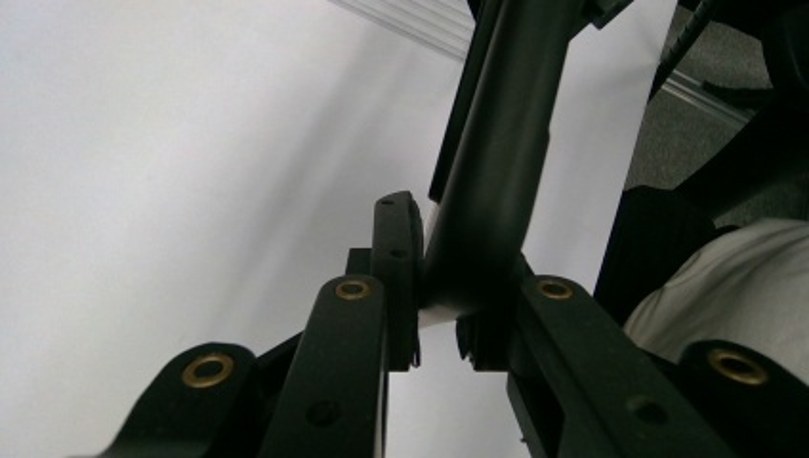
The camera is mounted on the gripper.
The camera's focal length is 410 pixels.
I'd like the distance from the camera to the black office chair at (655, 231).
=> 361 mm
